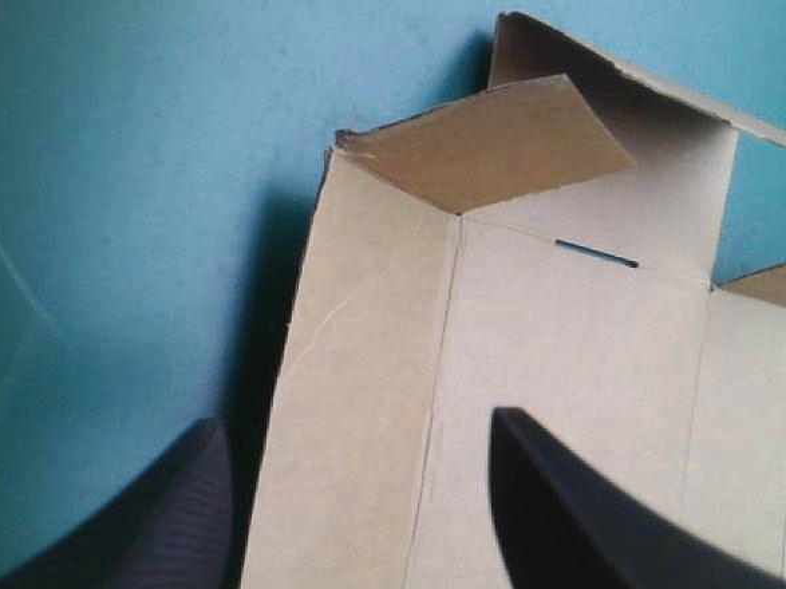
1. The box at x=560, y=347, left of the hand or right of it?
right
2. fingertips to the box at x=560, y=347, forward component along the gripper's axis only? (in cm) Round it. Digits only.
23
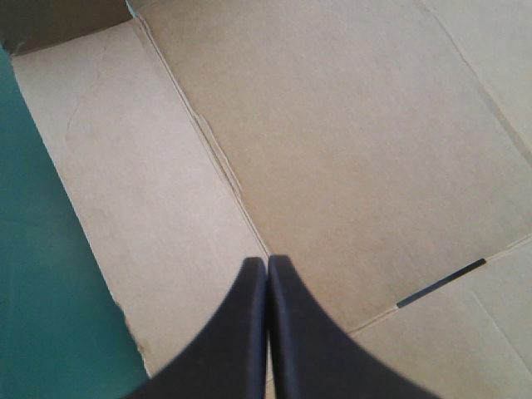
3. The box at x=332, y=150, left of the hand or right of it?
right
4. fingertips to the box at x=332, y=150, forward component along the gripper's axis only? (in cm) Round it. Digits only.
22
